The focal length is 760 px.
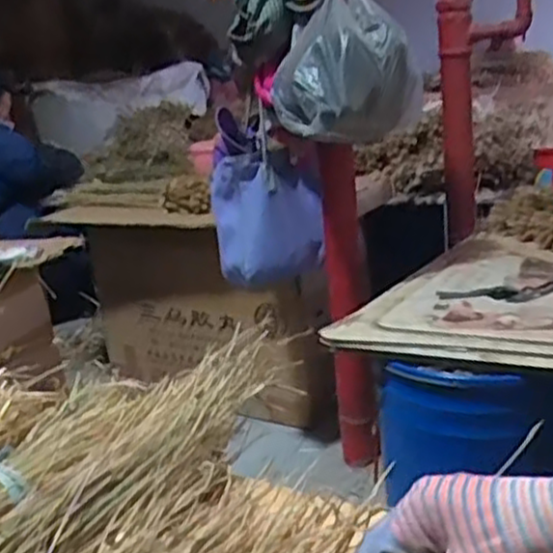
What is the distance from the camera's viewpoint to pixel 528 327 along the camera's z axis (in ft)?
3.864

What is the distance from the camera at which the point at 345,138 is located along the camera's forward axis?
4.941 ft

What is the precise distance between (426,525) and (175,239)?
166.9 centimetres

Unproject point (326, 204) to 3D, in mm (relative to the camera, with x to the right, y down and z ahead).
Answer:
(114, -163, 1726)

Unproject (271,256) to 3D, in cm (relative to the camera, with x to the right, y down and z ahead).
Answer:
(-1.0, -4.3, 164.0)

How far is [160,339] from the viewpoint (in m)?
2.204

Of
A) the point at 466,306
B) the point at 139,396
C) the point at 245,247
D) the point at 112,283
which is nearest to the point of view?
the point at 139,396

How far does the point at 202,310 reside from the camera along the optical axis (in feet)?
7.035

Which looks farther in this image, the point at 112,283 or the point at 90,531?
the point at 112,283

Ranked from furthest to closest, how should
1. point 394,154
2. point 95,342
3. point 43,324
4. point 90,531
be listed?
point 95,342 > point 394,154 > point 43,324 > point 90,531

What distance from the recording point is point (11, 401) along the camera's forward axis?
0.749 metres

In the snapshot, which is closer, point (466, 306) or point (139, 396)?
point (139, 396)

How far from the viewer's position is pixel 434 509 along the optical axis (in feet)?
1.368

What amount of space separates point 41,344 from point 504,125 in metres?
1.768

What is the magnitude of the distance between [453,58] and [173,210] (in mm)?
856

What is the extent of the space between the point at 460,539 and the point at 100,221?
5.989 ft

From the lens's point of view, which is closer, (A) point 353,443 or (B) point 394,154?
(A) point 353,443

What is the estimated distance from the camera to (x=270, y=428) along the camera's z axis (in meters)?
1.973

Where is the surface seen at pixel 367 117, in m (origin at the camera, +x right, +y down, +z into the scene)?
(0.173, -0.302, 1.459)

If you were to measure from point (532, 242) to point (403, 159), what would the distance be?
0.763 m

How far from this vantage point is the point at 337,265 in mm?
1779

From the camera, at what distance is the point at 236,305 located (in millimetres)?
2095

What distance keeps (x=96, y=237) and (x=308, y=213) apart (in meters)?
0.722
